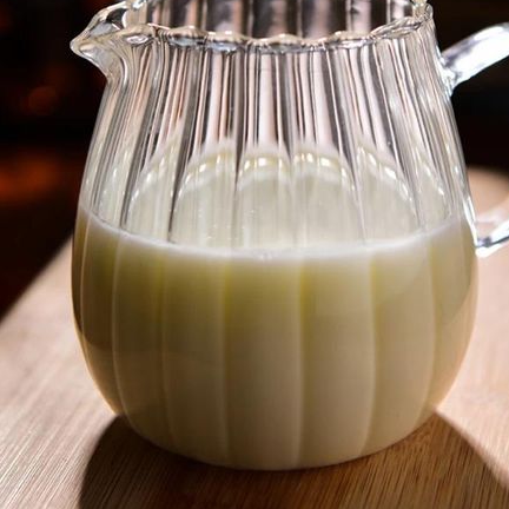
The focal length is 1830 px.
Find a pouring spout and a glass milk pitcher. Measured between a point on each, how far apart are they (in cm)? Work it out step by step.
Pouring spout: pixel (101, 38), depth ≈ 35.3 cm
Glass milk pitcher: pixel (291, 212), depth ≈ 34.4 cm
Offset across the image ≈ 5.0 cm
Depth offset = 35.3 - 34.4 = 0.9 cm
Distance = sqrt(offset across the image^2 + depth offset^2) = sqrt(5.0^2 + 0.9^2) = 5.1 cm
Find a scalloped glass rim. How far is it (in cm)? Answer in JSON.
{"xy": [233, 40], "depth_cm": 34.0}
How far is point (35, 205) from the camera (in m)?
0.567
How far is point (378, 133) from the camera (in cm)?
35.3
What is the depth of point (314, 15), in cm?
41.4
